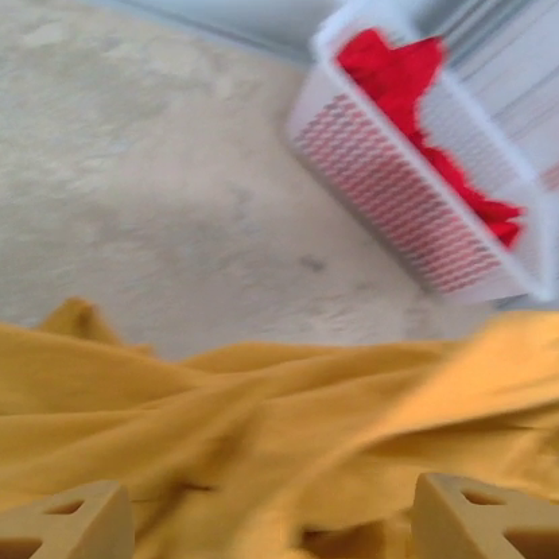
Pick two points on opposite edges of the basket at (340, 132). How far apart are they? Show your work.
Physical span ≈ 34.1 cm
Edges: (313, 47), (553, 293)
Span in pixels = √((553 - 313)² + (293 - 47)²) = 344 px
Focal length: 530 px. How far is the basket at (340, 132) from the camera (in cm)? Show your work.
Distance = focal length · physical span / span in pixels = 530 · 34.1 / 344 = 52.5 cm
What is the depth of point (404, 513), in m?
0.179
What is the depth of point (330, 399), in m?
0.157
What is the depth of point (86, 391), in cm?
24.8
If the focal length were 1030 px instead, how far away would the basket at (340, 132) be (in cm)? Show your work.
Distance = focal length · physical span / span in pixels = 1030 · 34.1 / 344 = 102.1 cm
